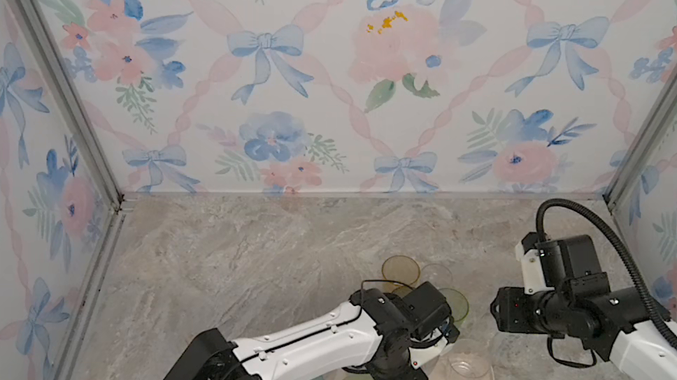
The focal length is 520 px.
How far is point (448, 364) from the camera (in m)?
0.89
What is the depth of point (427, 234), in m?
1.18
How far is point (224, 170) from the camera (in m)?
1.23
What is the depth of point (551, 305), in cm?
68.7
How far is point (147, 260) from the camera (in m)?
1.13
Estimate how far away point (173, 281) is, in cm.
109.8
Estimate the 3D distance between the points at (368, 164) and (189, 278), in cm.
48.0
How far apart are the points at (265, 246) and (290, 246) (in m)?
0.06
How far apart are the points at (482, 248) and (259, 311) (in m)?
0.51
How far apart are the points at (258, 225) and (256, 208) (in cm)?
5.7
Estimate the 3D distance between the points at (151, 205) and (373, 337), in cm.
82.8
